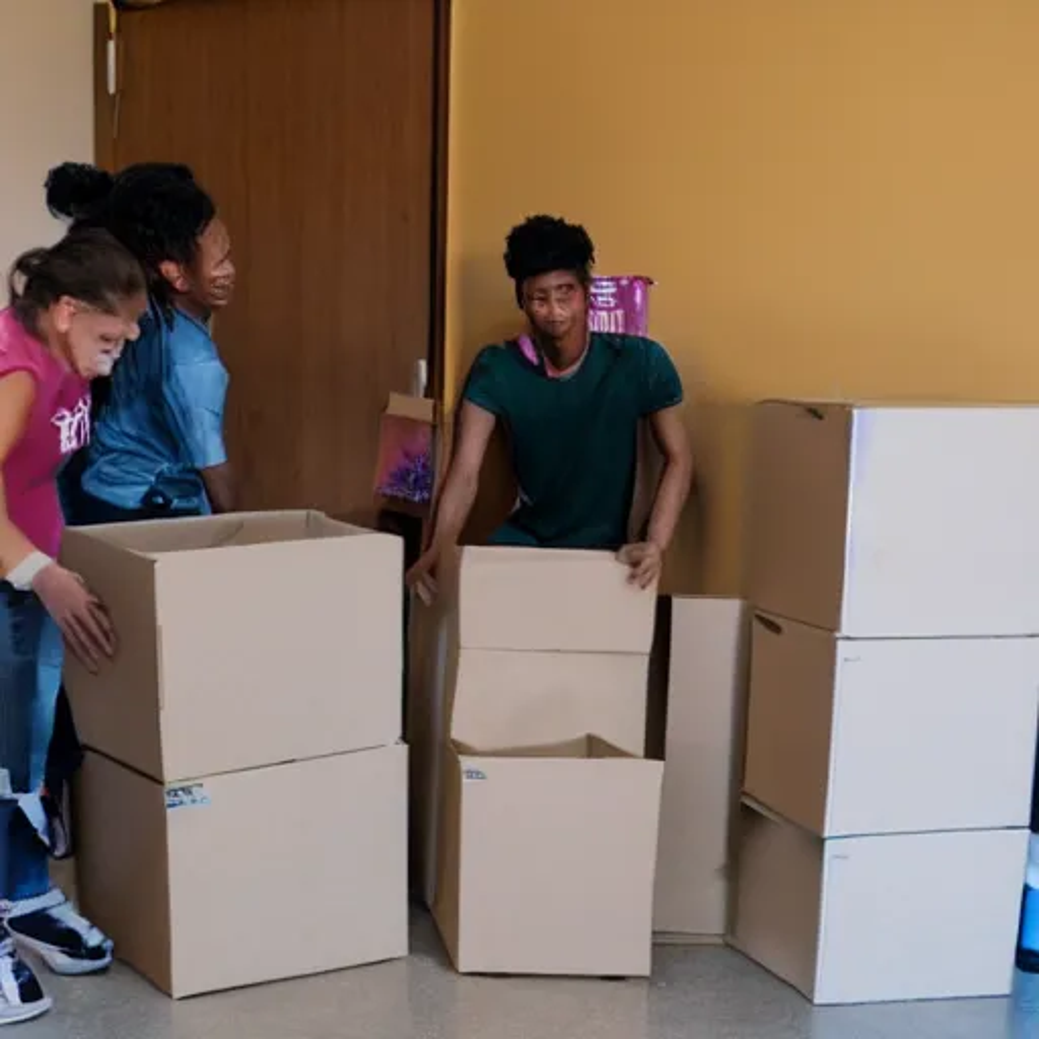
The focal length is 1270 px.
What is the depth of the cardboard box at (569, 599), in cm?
221.9
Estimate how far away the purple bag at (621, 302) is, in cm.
257.6
